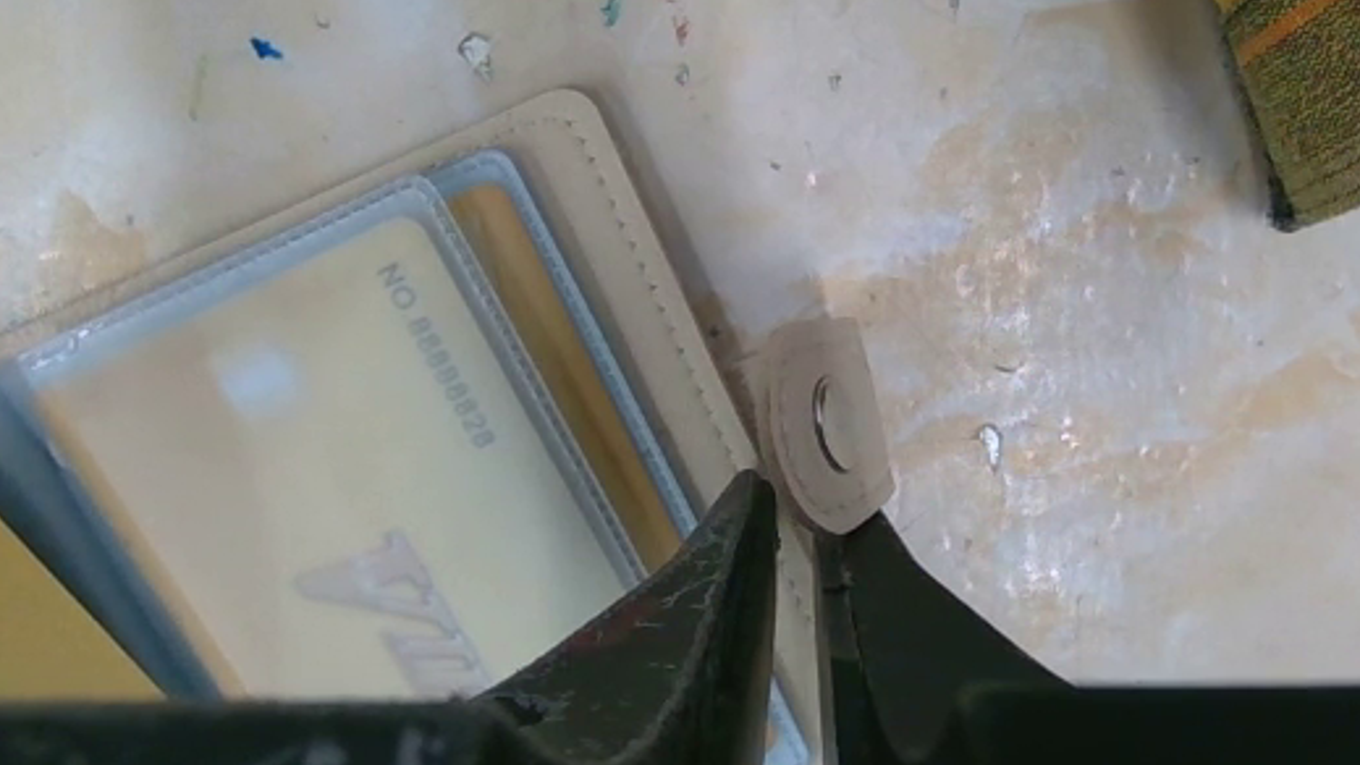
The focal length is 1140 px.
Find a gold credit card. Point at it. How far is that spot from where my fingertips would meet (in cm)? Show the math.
Where the fingertips would meet: pixel (796, 491), depth ~ 14.9 cm
Gold credit card: pixel (305, 446), depth ~ 14.2 cm
Ahead = object depth - fingertip depth = 14.2 - 14.9 = -0.7 cm
Right of the fingertips ~ -6.2 cm
Down from the fingertips ~ -0.6 cm
Total distance = sqrt(ahead**2 + right**2 + down**2) = sqrt((-0.7)**2 + (-6.2)**2 + (-0.6)**2) = 6.3 cm
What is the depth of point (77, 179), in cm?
14.1
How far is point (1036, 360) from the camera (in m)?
0.156
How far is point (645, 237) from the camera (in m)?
0.145
